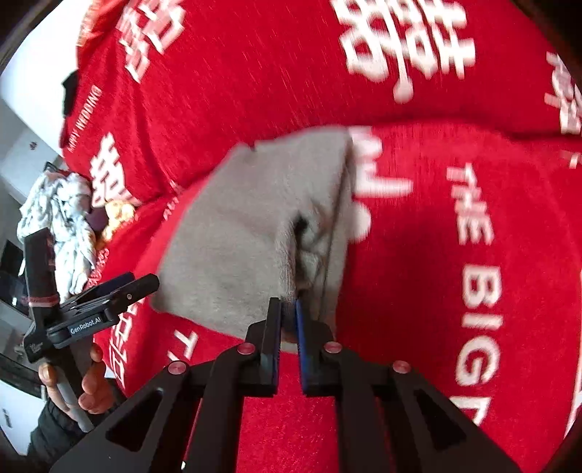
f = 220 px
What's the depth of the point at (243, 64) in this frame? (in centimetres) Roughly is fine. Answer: That's 24 centimetres.
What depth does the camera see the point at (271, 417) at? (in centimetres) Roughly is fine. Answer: Roughly 14 centimetres.
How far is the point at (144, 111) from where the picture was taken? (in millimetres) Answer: About 353 millimetres from the camera.
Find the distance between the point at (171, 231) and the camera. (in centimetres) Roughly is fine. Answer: 40 centimetres, roughly.
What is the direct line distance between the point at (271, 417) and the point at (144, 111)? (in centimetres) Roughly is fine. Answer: It's about 57 centimetres.
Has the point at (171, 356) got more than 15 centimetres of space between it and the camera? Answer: yes
